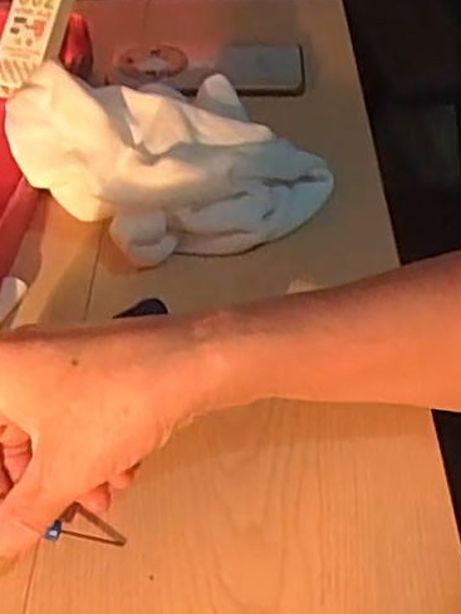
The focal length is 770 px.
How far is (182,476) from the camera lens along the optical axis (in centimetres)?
37.9

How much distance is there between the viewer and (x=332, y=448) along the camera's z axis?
1.280 ft

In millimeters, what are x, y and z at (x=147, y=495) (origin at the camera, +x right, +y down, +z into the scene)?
(-40, 91, 369)

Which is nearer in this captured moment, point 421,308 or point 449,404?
point 421,308

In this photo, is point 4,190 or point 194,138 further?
point 4,190

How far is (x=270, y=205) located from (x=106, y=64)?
10.28 inches

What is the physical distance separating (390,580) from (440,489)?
5.6 cm

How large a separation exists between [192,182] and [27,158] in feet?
0.35

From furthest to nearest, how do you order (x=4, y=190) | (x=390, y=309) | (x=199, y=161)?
(x=4, y=190)
(x=199, y=161)
(x=390, y=309)

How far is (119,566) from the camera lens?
34.0 cm

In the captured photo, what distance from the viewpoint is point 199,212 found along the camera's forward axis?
1.591 ft

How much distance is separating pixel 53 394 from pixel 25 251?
22.7 centimetres

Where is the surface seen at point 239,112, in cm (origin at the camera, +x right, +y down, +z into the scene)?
(0.6, -13.4, 53.9)

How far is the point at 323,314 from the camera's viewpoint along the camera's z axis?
32.1cm

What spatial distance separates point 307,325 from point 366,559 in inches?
4.54

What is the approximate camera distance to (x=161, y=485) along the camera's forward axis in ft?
1.23

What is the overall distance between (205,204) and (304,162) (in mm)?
99

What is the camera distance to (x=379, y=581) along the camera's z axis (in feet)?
1.09

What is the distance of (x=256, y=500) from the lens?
36.5 centimetres

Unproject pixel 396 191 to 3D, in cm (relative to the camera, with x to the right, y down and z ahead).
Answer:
(23.5, -16.3, 108.7)

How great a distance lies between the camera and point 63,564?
0.34 m

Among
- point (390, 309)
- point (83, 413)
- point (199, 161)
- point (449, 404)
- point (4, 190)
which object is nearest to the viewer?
point (83, 413)

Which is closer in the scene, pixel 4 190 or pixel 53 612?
pixel 53 612
